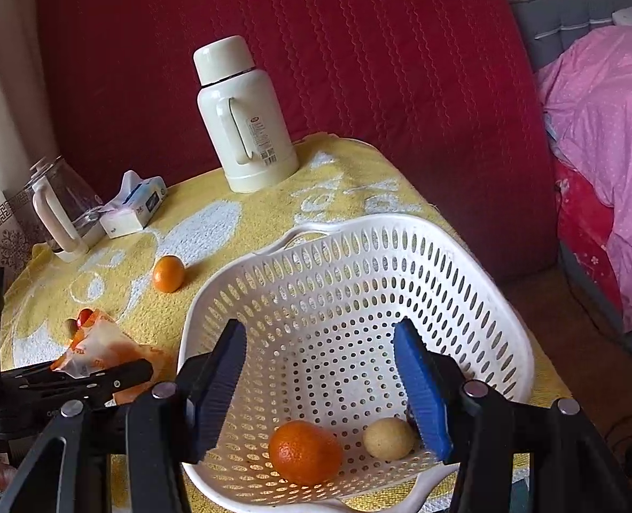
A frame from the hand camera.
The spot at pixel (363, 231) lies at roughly 223 millimetres from the camera.
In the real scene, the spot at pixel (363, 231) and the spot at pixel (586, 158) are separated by 1082 millimetres, point to point.
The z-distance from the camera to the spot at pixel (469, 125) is 910 millimetres.
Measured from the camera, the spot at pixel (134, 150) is 999 millimetres away.
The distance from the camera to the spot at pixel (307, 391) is 209 millimetres.
